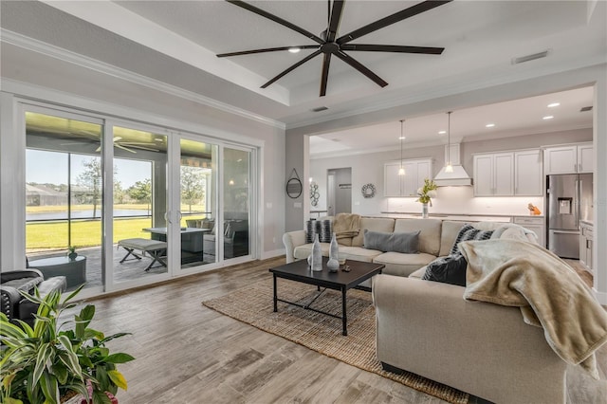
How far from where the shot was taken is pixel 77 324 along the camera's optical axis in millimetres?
1004

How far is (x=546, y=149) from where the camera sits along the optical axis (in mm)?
6016

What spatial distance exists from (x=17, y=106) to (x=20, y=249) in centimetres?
155

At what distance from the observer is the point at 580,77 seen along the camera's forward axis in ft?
10.8

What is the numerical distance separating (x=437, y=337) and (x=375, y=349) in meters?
0.69

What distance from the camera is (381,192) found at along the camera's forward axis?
8562 millimetres

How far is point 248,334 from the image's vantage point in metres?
2.57

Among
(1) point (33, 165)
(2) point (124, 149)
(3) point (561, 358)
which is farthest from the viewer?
(2) point (124, 149)

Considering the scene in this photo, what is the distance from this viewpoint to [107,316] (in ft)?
9.70

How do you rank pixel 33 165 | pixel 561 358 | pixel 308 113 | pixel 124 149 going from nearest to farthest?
pixel 561 358
pixel 33 165
pixel 124 149
pixel 308 113

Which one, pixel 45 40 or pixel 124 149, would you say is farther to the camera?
pixel 124 149

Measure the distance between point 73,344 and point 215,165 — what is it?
14.1 feet

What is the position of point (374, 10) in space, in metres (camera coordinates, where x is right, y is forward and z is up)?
(0.71, 2.80, 1.93)

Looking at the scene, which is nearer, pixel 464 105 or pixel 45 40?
pixel 45 40

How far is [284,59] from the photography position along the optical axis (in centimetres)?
374

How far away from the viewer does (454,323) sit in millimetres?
1675

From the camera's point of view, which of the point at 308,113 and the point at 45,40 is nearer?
the point at 45,40

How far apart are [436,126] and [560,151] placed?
8.31 ft

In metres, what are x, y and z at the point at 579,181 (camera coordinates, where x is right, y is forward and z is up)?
(5.50, 5.54, 0.41)

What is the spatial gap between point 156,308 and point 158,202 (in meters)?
1.75

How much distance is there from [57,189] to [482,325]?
4.48m

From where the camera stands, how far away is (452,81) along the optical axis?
3828 mm

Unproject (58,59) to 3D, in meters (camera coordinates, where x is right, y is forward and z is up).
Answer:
(-2.60, 2.95, 1.51)
